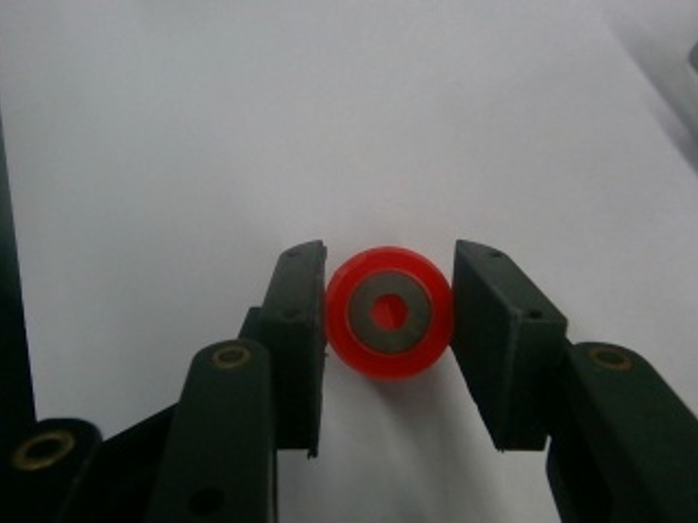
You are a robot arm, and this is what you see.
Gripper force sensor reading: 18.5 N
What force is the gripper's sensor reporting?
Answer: The gripper's force sensor is reporting 18.5 N.
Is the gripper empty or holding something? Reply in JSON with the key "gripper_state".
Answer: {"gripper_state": "holding something"}
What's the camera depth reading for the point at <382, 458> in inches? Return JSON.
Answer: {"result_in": 4.6}
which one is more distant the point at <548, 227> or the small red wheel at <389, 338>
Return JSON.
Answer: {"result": "point at <548, 227>"}
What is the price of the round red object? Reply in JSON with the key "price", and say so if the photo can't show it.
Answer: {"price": "cannot tell from the photo"}
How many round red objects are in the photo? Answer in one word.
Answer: One
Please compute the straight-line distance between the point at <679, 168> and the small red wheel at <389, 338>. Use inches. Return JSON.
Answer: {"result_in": 4.4}
